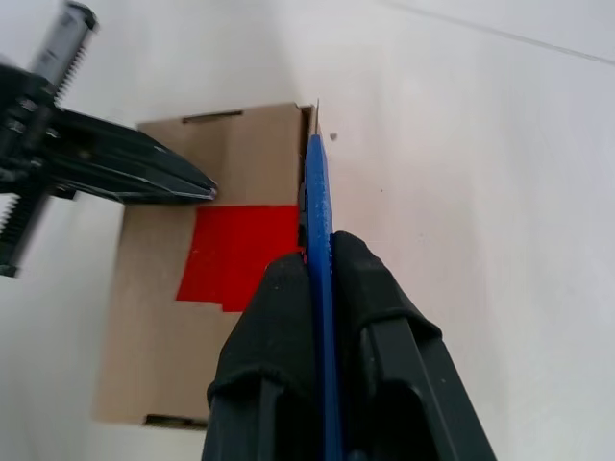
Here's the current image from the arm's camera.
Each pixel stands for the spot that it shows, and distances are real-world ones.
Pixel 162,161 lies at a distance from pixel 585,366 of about 21.1 cm.
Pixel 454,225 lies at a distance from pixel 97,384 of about 18.5 cm.
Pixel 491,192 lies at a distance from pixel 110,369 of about 20.4 cm.
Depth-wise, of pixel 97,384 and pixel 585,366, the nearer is pixel 97,384.
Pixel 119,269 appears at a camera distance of 16.3 cm.
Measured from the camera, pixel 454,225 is 20.6 cm away.
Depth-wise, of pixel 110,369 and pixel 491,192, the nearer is pixel 110,369.
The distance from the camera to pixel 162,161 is 15.4 cm.
